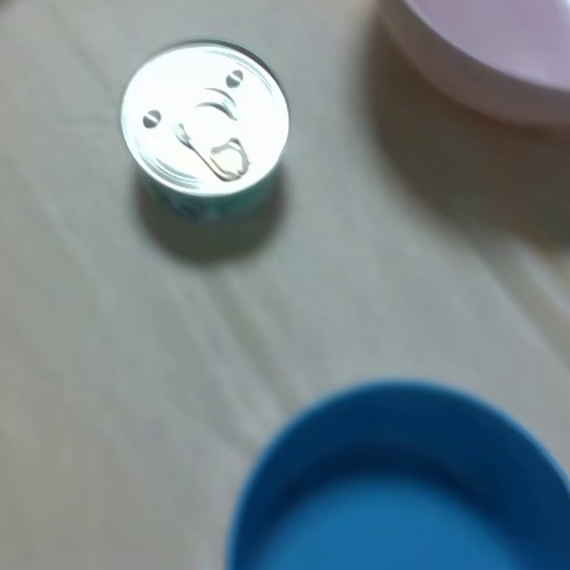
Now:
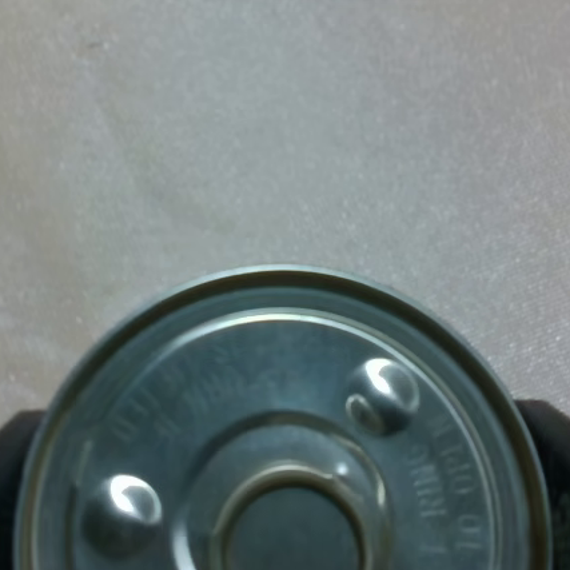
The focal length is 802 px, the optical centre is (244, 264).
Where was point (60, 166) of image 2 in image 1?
[92, 45]
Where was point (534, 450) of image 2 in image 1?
on the gripper
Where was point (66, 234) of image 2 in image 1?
[97, 69]
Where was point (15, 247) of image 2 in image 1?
[78, 75]
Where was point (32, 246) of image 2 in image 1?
[85, 74]
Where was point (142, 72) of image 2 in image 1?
[121, 8]
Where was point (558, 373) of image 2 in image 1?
[296, 100]
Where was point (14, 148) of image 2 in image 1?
[74, 40]
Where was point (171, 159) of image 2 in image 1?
[136, 38]
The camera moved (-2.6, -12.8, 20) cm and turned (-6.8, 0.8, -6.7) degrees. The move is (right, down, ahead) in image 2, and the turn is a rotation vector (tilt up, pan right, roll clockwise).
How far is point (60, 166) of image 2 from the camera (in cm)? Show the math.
Same point in image 1: (92, 45)
Lens distortion: small
With the camera's turn undone = (92, 45) rotated by (6.8, -0.8, 6.7) degrees = (107, -80)
Parallax in y = -80 - 166 = -246 px
Pixels from centre = -80 - 264 = -344 px
Depth = (focal length * move down - pixels from centre * move ahead) / parallax = (802 * (-12.8) - (-344) * 20) / (-246) = (-10265.6 - (-6880)) / (-246) = -3385.6 / (-246) = 13.8 cm
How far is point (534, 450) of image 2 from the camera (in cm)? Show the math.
Same point in image 1: it moves with the camera, so can't triangulate
Estimated depth ~ 10.1 cm
